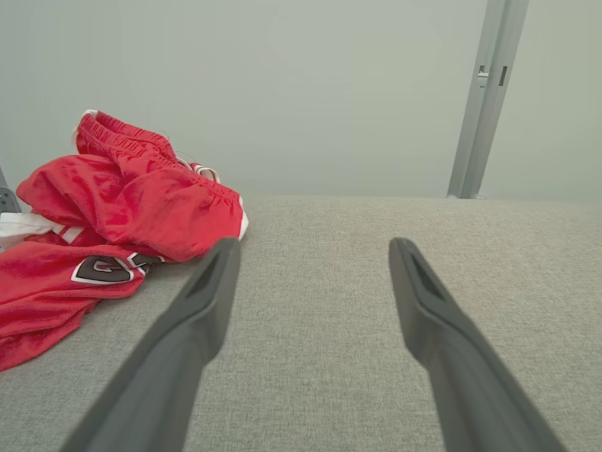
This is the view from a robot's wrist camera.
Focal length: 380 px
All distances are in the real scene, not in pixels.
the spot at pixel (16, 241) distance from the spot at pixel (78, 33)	51.7 cm
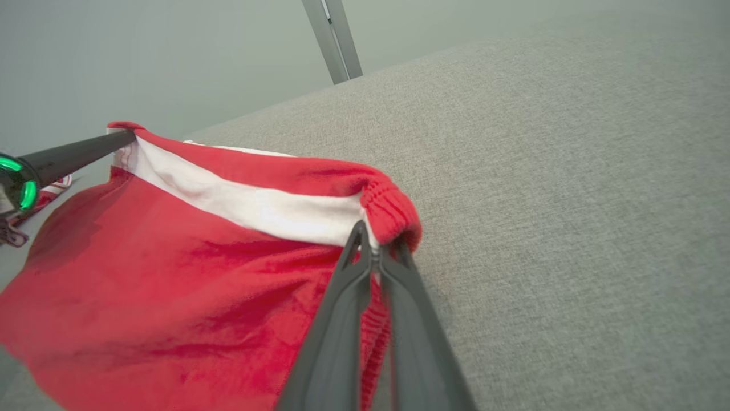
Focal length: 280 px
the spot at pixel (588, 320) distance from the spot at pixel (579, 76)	20.3 cm
